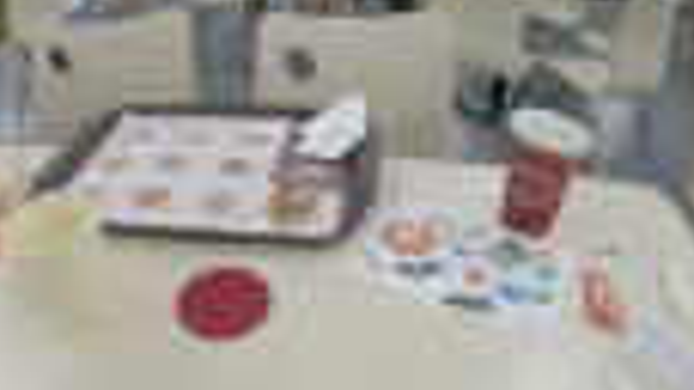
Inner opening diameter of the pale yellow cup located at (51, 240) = 85 mm
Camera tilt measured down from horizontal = 35 deg
